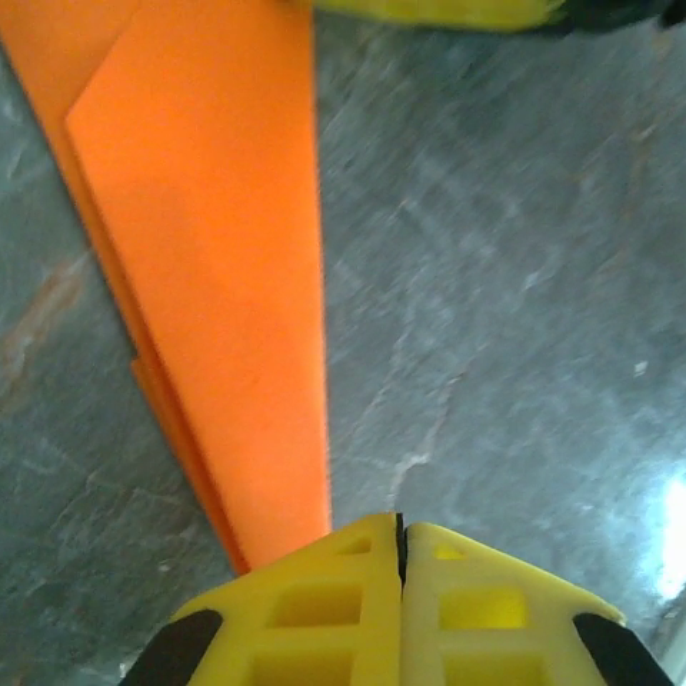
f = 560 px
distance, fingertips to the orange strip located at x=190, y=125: 3.7 in
